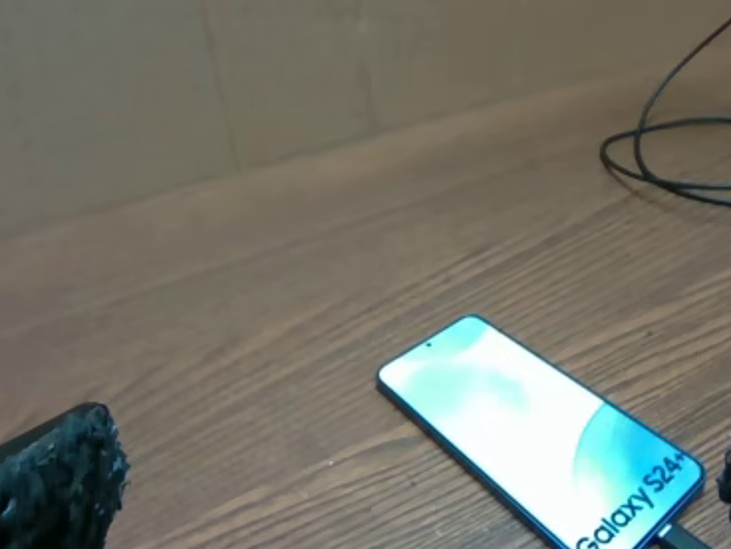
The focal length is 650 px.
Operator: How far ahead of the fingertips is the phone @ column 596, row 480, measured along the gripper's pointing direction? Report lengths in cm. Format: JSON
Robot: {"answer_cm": 12.9}
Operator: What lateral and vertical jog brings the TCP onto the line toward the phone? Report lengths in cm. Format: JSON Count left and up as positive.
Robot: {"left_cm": -7.0, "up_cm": -15.5}
